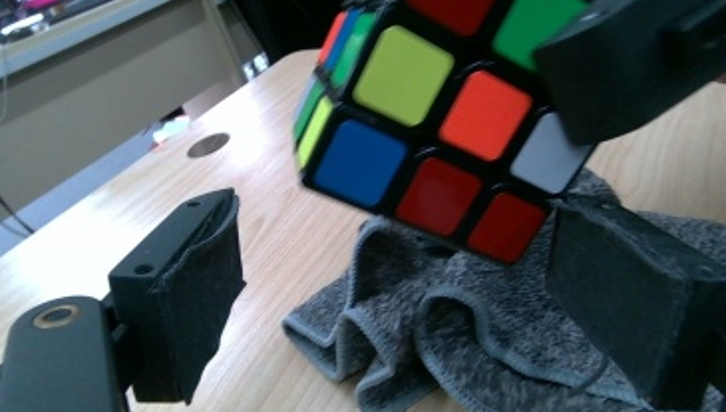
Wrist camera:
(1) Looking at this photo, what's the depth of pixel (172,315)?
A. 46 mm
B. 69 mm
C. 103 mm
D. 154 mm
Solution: B
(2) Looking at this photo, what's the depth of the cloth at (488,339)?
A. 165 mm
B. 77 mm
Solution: A
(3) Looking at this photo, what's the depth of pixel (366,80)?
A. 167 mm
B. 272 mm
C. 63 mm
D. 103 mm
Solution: D
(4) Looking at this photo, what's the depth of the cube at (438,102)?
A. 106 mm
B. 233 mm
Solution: A
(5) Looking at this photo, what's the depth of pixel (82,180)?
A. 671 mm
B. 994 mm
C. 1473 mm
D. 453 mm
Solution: C
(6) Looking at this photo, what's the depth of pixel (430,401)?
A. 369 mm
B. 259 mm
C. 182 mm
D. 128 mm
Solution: C
